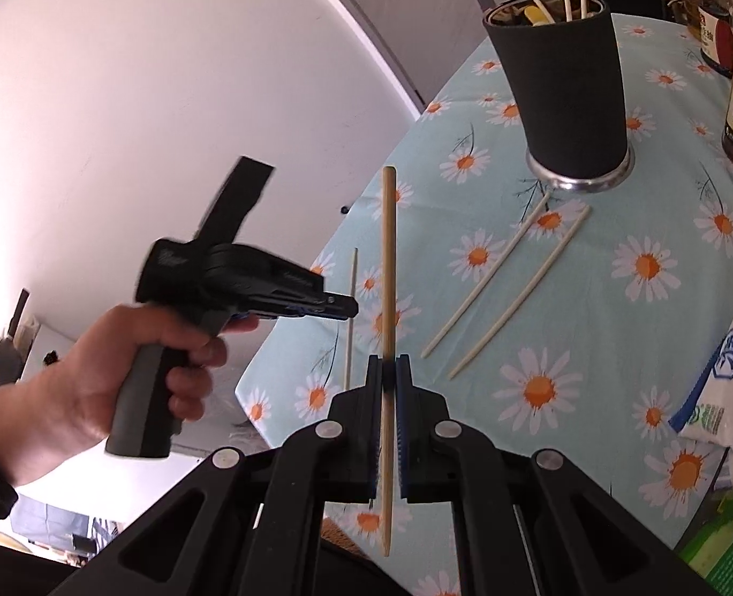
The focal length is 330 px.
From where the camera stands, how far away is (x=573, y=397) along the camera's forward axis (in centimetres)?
19.0

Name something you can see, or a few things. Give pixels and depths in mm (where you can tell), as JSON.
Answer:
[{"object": "darker wooden chopstick", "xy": [388, 252]}, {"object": "black utensil holder", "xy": [566, 91], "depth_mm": 167}]

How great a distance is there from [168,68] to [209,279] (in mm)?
1387

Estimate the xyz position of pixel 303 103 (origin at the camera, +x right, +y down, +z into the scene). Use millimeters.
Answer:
(-315, -933, 1369)

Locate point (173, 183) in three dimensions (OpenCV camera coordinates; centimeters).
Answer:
(-82.2, -46.9, 115.9)

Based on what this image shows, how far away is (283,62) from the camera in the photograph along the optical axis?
1211mm

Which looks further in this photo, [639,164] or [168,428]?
[639,164]

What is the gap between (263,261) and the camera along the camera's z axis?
162 mm

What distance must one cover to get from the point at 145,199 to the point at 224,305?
4.323ft

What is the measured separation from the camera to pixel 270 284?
16.9cm

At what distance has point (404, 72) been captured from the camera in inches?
56.47

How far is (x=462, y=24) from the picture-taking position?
0.970 meters

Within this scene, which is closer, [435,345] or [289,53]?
[435,345]

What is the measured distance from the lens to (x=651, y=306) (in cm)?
17.7

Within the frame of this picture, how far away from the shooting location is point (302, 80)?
130.6 cm

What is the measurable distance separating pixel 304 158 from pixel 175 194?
65.1 cm

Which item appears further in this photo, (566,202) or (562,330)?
(566,202)

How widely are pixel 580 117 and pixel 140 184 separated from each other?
1.442 meters
